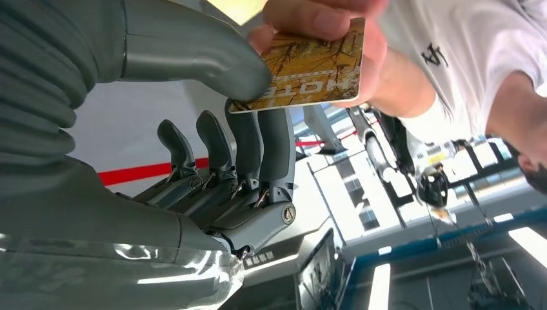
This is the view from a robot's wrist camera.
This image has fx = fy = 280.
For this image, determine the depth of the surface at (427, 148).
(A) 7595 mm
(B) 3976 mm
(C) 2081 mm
(C) 2081 mm
